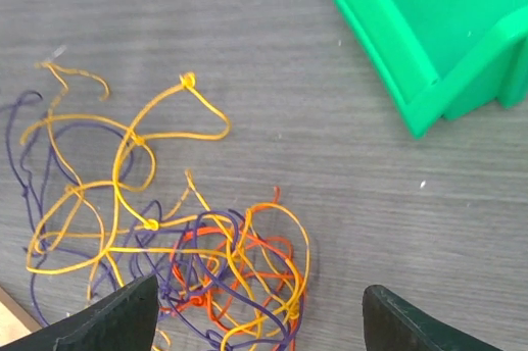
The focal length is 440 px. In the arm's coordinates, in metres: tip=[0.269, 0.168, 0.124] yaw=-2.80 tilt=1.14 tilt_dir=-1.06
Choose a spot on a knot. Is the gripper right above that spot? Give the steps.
Knot: pixel (187, 78)
Going straight down, the gripper lands at: (328, 315)
Offset right in the image ≈ -0.095 m
Offset up in the image ≈ 0.169 m
Image right, in the arm's axes = (cos(yaw), sin(yaw)) = (cos(-2.80), sin(-2.80)) = (-0.942, -0.335)
Image up, in the arm's axes = (-sin(yaw), cos(yaw)) = (0.335, -0.942)
Move = offset right × image right + offset up × image up = -0.095 × (-0.942, -0.335) + 0.169 × (0.335, -0.942) = (0.146, -0.127) m
New position = tip + move = (0.269, 0.168) + (0.146, -0.127) = (0.415, 0.041) m
Length of the move = √(0.146² + (-0.127)²) = 0.194 m
Lined up (within 0.02 m)? 0.194 ≥ 0.02, so no
